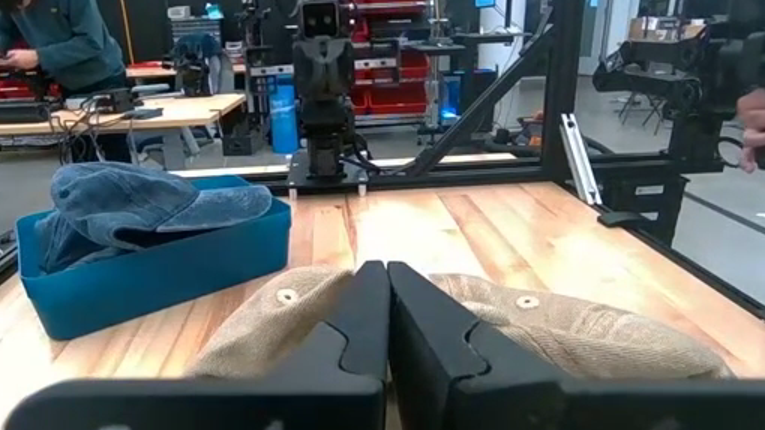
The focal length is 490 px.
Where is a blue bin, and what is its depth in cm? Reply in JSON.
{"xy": [87, 297], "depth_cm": 41.8}
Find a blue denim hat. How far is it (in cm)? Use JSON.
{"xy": [126, 204], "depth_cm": 44.4}
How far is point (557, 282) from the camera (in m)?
0.49
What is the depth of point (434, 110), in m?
4.56
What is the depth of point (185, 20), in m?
4.97
